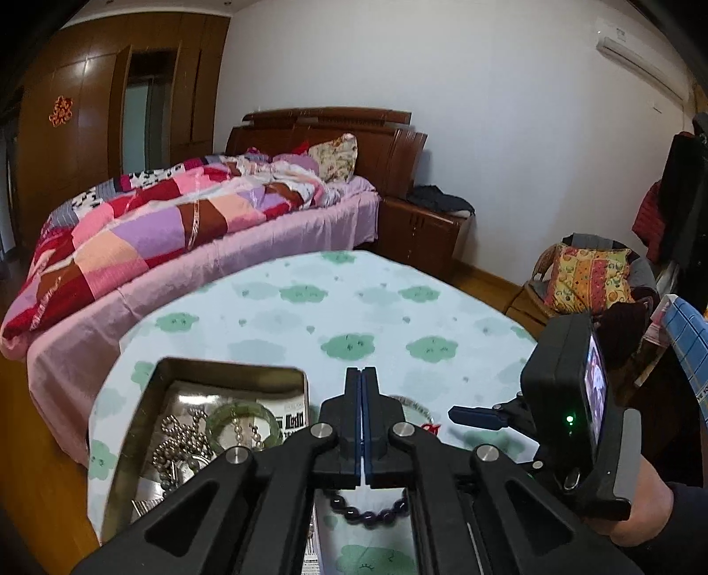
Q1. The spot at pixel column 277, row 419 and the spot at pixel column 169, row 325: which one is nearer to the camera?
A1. The spot at pixel column 277, row 419.

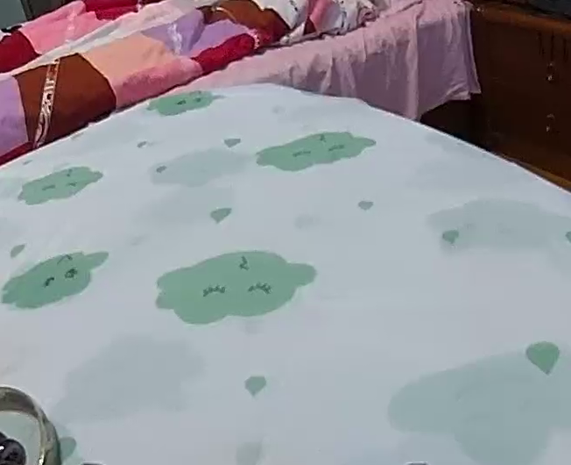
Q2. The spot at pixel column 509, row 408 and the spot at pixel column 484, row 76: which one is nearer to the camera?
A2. The spot at pixel column 509, row 408.

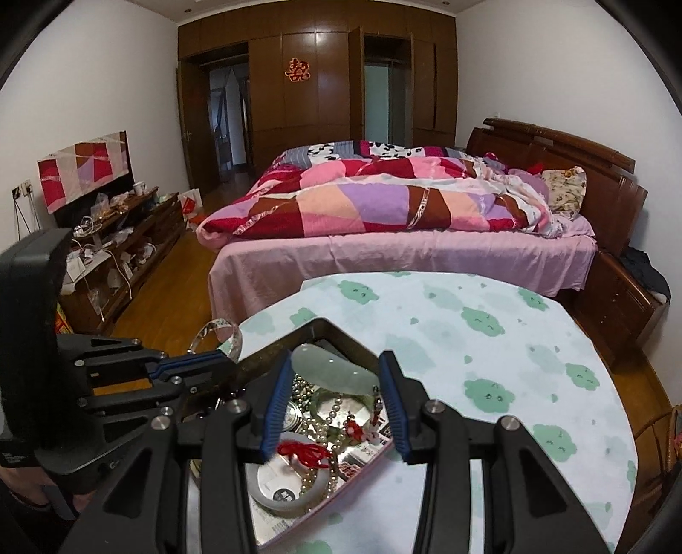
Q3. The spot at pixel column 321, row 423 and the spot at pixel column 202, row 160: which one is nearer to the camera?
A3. The spot at pixel column 321, row 423.

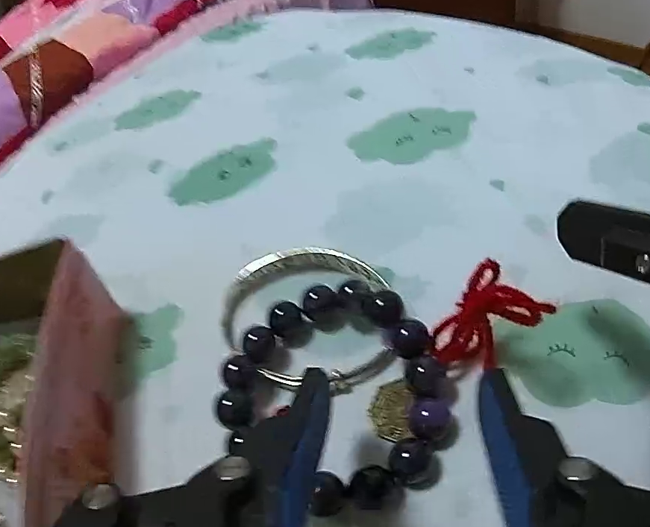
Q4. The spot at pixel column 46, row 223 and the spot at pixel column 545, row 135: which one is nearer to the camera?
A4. The spot at pixel column 545, row 135.

